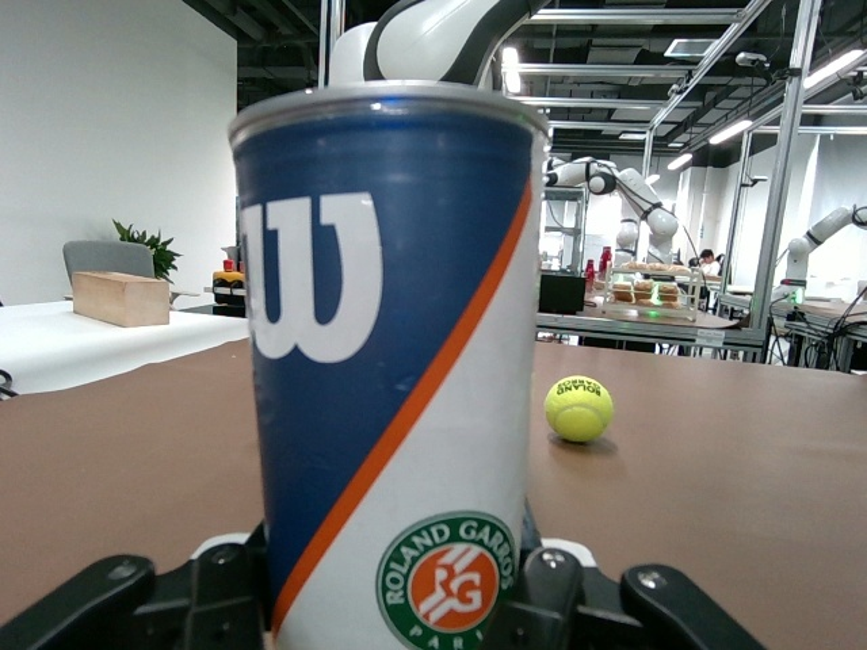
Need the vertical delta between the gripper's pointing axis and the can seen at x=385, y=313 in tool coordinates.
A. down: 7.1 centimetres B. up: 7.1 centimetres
B
